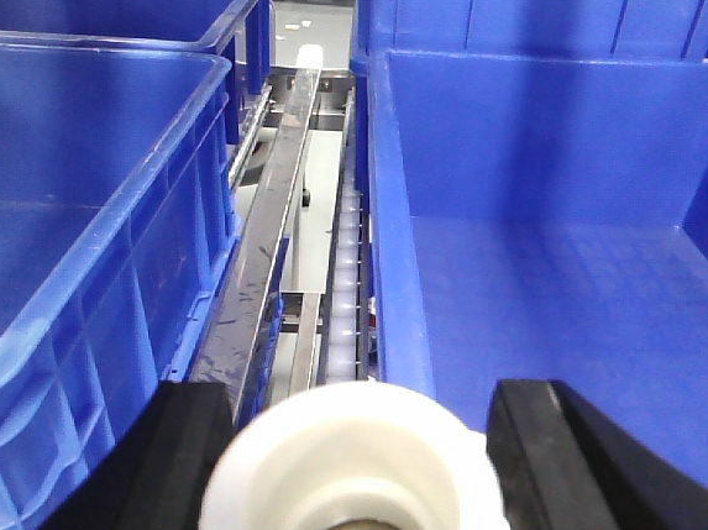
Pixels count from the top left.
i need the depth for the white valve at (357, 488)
0.103 m

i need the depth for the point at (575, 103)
0.563 m

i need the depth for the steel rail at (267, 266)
0.544 m

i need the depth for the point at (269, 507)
0.093 m

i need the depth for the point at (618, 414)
0.411 m

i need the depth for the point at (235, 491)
0.090 m

